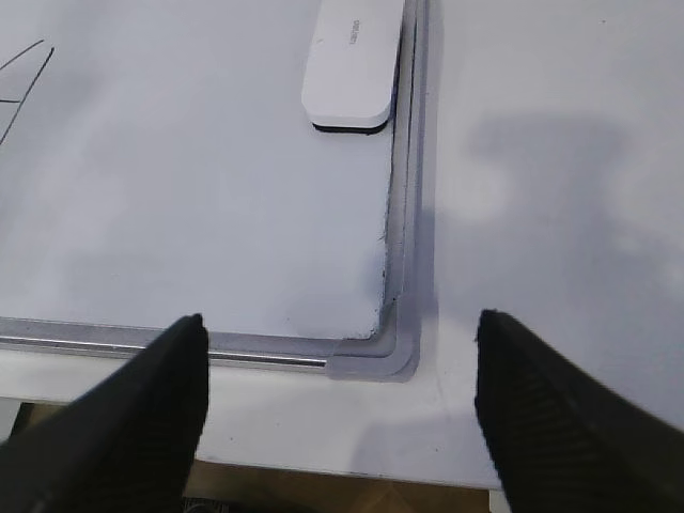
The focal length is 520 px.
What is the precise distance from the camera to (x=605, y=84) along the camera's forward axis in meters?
0.368

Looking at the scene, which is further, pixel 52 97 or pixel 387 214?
pixel 52 97

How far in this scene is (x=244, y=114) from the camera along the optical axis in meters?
0.383

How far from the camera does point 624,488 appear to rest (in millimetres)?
62

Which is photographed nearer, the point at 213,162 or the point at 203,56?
the point at 213,162

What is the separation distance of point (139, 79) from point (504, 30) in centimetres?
28.4

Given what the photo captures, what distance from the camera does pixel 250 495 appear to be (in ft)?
0.965

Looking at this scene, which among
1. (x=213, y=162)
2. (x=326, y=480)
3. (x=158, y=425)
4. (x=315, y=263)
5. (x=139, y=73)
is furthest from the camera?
(x=139, y=73)

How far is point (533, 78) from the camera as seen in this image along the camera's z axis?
0.378 metres

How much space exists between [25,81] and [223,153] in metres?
0.191

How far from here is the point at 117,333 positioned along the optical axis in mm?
305

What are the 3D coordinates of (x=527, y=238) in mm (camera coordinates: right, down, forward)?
(111, 1, 320)

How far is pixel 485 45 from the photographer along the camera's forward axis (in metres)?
0.397

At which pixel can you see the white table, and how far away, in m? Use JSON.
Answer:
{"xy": [556, 214], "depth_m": 0.326}

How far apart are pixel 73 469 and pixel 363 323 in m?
0.234

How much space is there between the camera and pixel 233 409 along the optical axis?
0.290m

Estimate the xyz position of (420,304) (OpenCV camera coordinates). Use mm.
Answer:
(45, 39, 307)

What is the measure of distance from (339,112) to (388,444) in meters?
0.204
